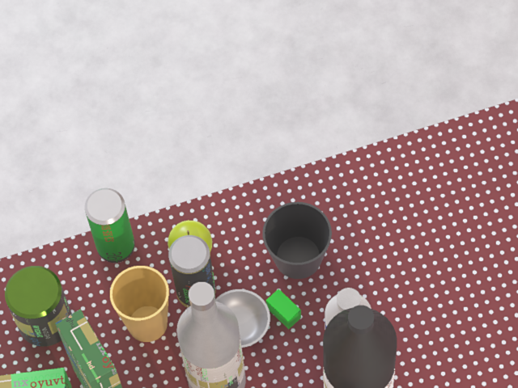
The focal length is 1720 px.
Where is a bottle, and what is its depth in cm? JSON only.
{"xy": [210, 342], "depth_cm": 207.1}
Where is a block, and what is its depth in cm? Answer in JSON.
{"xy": [283, 309], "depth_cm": 228.1}
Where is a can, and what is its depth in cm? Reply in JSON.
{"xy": [110, 225], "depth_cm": 223.8}
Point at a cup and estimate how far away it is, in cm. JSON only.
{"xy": [142, 301], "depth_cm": 230.7}
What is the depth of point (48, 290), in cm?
221.9
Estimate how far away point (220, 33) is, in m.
3.452
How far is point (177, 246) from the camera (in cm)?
221.2
